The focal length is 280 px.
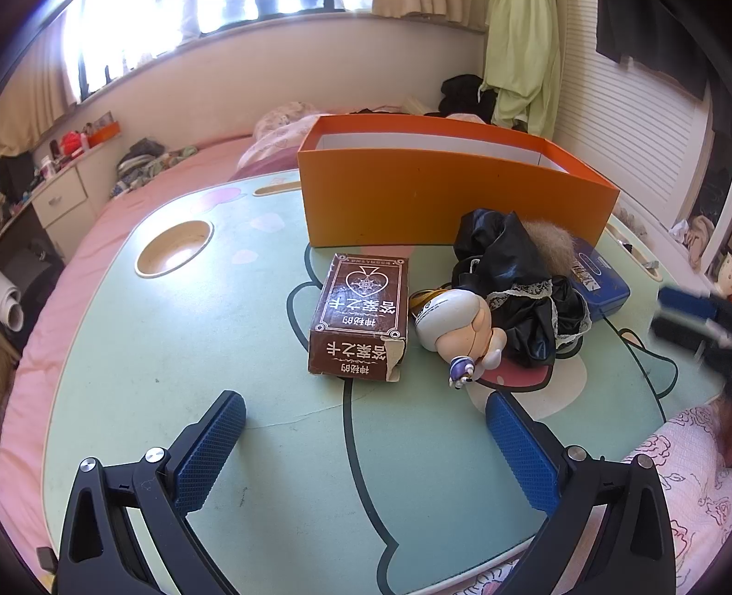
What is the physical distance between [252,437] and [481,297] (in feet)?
0.382

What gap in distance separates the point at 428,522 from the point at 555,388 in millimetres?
91

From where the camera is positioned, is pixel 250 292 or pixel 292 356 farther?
pixel 250 292

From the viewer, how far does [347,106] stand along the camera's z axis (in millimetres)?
1093

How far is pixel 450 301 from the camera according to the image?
0.112m

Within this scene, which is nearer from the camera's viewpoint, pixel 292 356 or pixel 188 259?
pixel 292 356

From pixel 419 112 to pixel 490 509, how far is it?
134.6cm

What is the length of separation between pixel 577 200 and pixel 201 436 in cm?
24.6

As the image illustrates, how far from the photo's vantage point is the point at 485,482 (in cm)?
9.0

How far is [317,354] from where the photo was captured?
0.380ft

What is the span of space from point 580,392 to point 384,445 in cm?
10.7

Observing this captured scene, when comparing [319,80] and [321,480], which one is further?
[319,80]

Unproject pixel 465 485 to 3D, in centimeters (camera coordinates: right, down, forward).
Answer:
(3.9, 7.3, 9.0)

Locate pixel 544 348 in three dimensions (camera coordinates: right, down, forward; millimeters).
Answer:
(84, 23, 114)

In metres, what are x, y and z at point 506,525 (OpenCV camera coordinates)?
(0.055, 0.089, 0.075)

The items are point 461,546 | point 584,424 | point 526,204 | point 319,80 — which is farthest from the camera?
point 319,80

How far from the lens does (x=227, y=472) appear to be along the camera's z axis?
91 millimetres

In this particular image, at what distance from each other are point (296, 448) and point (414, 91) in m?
1.445

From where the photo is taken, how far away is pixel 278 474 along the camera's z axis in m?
0.093

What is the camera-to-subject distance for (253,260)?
0.182m

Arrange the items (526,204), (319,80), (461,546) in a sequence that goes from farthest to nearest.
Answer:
(319,80) → (526,204) → (461,546)

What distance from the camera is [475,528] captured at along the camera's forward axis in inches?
3.01

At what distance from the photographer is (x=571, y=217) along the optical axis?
16.5cm
